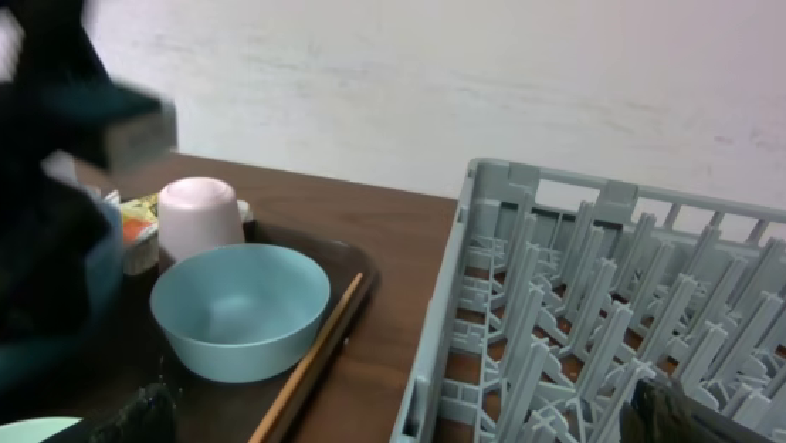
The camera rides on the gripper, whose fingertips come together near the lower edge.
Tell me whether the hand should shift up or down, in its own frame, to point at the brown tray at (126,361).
In the end effector's frame, pointing straight at the brown tray at (126,361) requires the gripper to move down.
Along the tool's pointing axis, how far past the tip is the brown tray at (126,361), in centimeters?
Approx. 17.8 centimeters.
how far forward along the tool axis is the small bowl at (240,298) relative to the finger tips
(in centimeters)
Something like 25.0 centimeters.
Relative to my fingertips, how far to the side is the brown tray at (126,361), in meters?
Approximately 0.180 meters left.
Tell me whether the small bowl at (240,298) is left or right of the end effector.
From what I can see, left.
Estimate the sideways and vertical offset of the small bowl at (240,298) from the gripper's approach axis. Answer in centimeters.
Move the gripper 12.4 centimeters left and 11.6 centimeters down.
